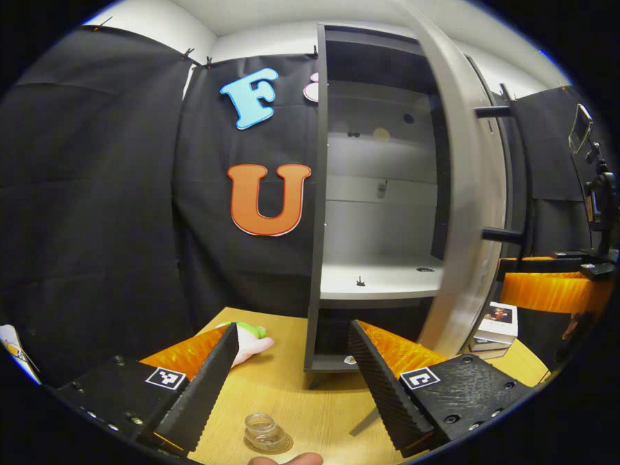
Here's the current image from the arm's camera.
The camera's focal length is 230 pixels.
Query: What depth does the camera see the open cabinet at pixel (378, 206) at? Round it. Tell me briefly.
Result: Maybe 51 centimetres.
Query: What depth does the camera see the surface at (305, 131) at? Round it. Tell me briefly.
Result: Maybe 74 centimetres.
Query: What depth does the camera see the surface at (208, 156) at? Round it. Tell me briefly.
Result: Maybe 77 centimetres.
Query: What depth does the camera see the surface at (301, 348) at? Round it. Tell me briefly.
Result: Maybe 53 centimetres.
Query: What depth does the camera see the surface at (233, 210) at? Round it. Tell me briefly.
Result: Maybe 76 centimetres.
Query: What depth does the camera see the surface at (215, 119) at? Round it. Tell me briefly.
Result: Maybe 76 centimetres.
